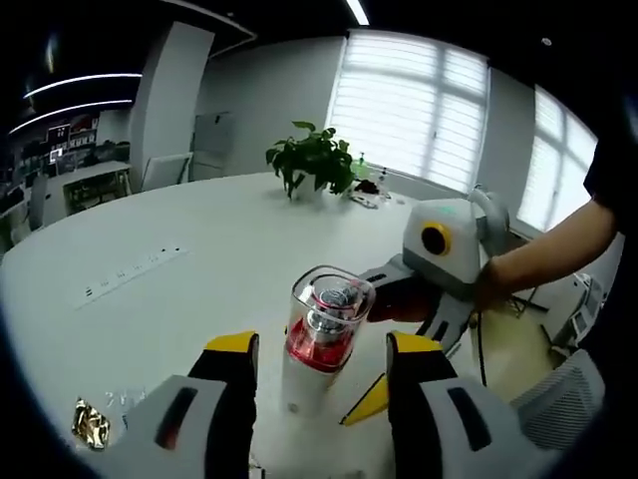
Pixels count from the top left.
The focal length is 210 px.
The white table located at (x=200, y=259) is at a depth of 0.368 metres.
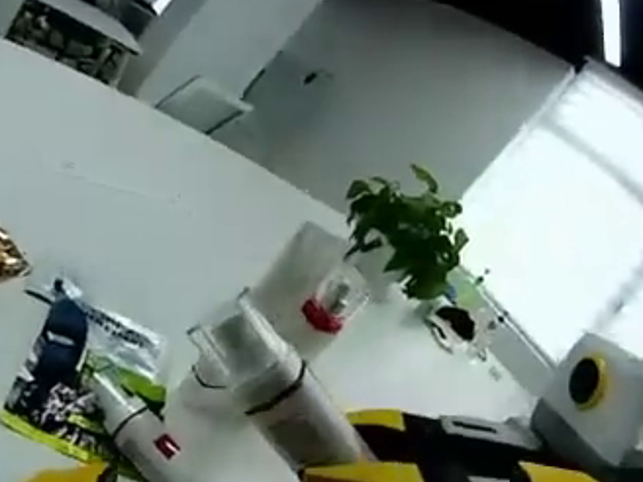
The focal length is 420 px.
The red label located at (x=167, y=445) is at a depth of 0.234 metres.
